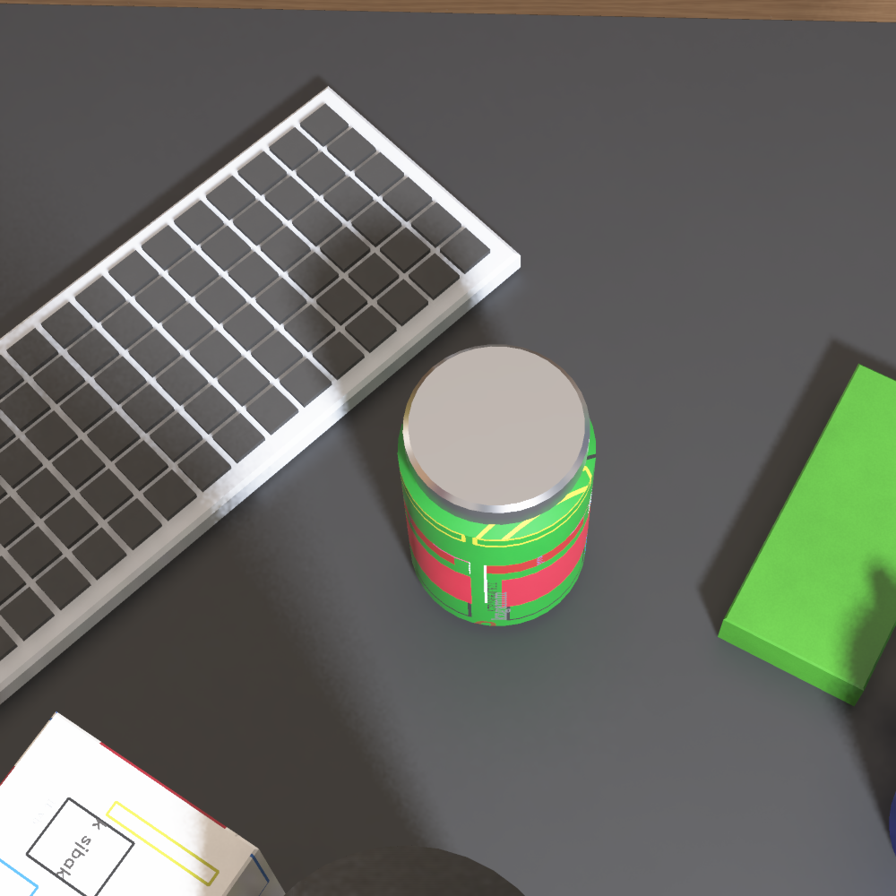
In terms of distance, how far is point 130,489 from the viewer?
73.9 cm

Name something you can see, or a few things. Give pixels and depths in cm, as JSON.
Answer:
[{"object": "box", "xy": [831, 553], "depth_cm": 70.8}]

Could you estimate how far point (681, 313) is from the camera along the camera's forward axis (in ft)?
2.568

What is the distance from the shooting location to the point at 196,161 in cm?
82.5

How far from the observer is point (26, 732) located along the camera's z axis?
71.0 cm

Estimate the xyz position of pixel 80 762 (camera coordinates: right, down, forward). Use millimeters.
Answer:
(-101, 86, 481)

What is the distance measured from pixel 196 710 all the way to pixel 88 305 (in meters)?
0.190

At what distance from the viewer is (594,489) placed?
748 millimetres

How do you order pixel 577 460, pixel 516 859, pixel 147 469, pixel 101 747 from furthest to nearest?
pixel 147 469, pixel 516 859, pixel 577 460, pixel 101 747

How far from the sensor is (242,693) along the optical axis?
0.714 meters

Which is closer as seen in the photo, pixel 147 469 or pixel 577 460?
pixel 577 460

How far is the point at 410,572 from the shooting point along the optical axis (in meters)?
0.734

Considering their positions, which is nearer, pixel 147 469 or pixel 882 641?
pixel 882 641

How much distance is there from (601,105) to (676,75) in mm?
40

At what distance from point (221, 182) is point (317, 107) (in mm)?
59

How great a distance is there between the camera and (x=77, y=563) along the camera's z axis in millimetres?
725

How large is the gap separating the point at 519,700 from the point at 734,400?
16.5 centimetres

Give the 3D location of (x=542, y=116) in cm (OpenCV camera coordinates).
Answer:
(4.5, -15.7, 83.0)
